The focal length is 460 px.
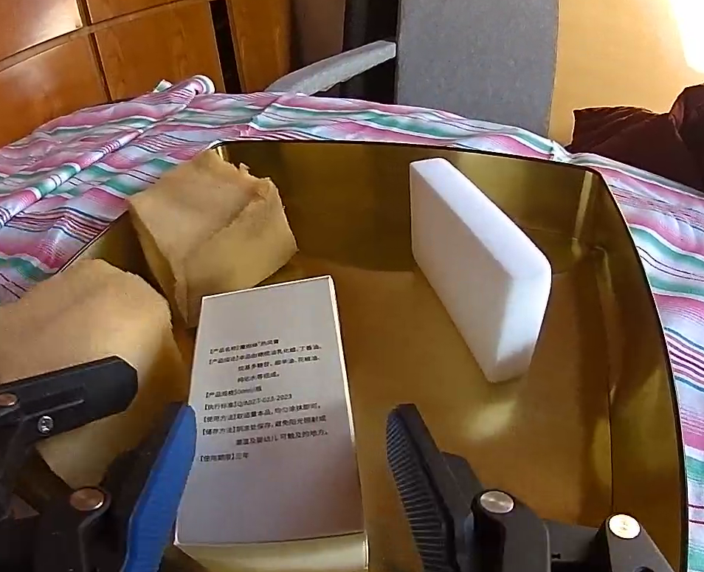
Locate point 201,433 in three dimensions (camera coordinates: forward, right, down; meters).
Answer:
(0.118, -0.042, 0.042)

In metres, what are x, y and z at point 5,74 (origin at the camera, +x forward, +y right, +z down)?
(0.601, -0.635, -0.412)

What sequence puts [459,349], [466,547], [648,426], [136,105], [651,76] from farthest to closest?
[651,76] → [136,105] → [459,349] → [648,426] → [466,547]

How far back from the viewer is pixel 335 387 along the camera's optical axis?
0.417ft

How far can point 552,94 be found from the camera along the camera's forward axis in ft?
2.65

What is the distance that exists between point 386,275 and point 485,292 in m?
0.09

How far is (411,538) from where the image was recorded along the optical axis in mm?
141

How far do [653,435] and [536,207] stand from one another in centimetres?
17.8

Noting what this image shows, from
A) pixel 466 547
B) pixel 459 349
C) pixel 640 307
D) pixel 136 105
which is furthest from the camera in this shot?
pixel 136 105

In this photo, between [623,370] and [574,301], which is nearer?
[623,370]

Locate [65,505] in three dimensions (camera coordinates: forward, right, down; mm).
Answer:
(65, -52, 41)

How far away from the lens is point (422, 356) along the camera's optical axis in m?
0.21

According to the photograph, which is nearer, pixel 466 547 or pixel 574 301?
pixel 466 547

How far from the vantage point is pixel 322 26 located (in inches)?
50.07

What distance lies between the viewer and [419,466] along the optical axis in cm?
8.8

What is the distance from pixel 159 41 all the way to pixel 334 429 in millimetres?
1104

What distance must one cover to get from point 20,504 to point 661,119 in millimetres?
622

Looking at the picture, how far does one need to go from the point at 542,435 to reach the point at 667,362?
0.203 ft

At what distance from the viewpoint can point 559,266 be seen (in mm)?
251

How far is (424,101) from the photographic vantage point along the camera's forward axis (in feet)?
3.17

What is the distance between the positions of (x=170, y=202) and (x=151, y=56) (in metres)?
0.92

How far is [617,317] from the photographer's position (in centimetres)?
19.6

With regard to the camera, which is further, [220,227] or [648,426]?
[220,227]
